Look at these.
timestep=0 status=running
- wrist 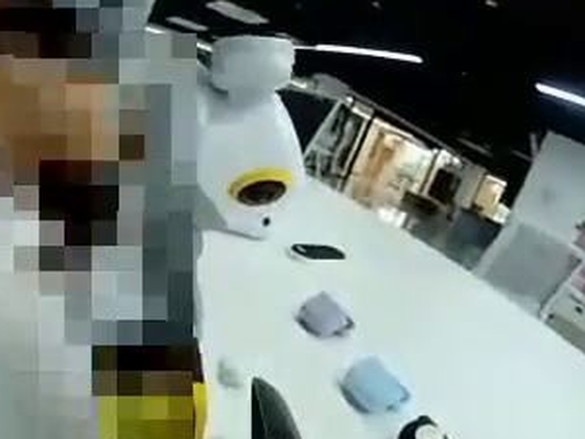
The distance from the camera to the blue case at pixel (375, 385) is 0.32 m.
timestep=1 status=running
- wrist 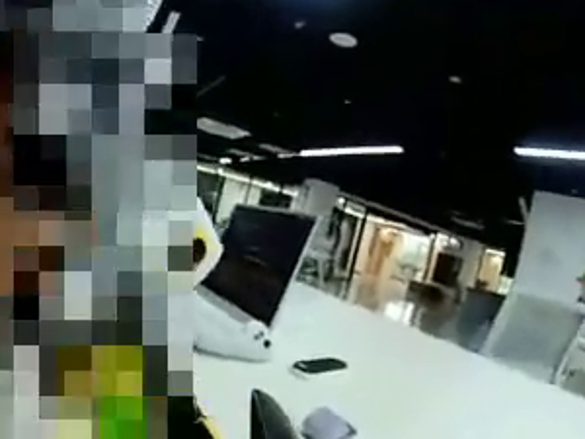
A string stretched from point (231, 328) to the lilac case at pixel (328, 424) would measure 0.32 m.
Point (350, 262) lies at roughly 5.08 m from the camera.
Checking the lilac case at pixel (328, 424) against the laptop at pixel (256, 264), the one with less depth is the lilac case.
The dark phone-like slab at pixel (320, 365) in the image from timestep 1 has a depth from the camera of 0.66 m.
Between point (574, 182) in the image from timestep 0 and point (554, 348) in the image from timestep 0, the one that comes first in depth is point (554, 348) in the image from timestep 0.
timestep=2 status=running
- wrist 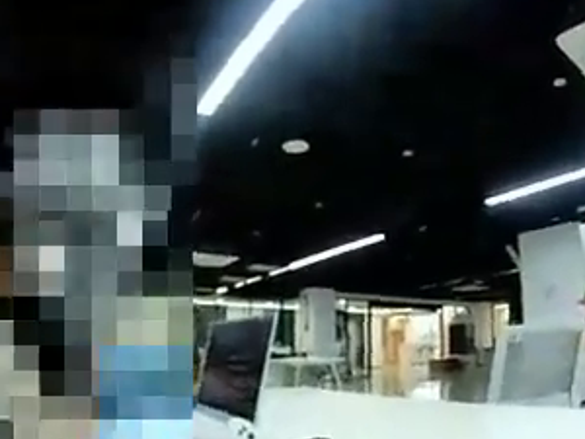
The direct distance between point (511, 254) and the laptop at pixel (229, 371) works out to 5.30 m.
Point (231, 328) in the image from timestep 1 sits 0.69 m from the camera.
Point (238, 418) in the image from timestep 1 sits 0.42 m from the camera.
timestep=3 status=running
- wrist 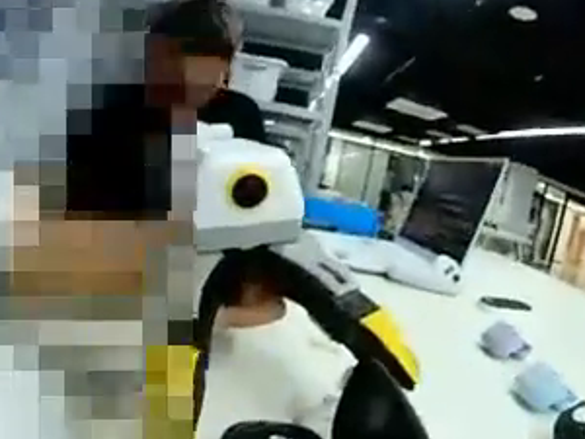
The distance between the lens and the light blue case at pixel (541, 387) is 0.28 m.
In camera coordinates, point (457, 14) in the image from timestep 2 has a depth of 1.93 m.
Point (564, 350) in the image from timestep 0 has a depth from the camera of 0.78 m.
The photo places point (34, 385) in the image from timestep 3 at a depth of 0.20 m.
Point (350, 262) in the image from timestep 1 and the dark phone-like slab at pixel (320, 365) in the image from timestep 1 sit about 4.49 m from each other.
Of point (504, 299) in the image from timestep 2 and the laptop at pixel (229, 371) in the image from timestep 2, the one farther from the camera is point (504, 299) in the image from timestep 2.
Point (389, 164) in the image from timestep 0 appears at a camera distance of 5.11 m.
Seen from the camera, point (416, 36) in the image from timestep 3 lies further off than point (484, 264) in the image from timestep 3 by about 2.52 m.
